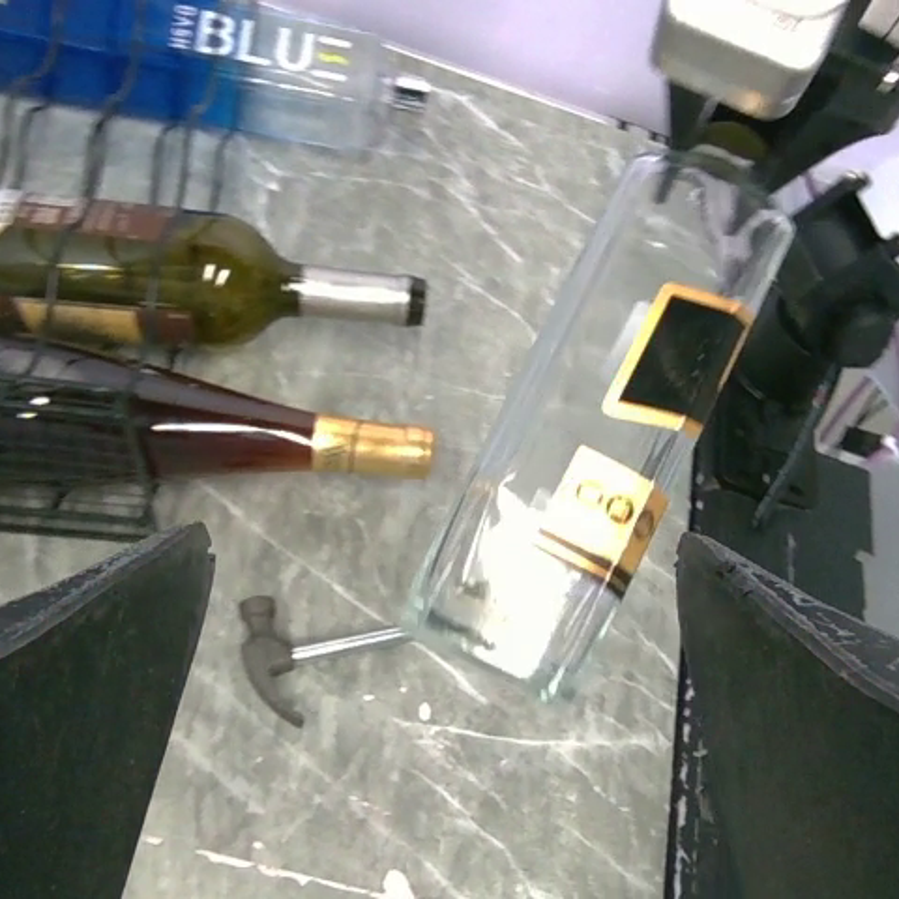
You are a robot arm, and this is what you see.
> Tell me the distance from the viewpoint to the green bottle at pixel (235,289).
roughly 42.4 centimetres
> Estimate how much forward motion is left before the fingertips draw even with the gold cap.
roughly 18.1 centimetres
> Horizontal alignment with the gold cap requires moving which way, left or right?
left
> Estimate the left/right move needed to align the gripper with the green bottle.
left by 12.2 centimetres
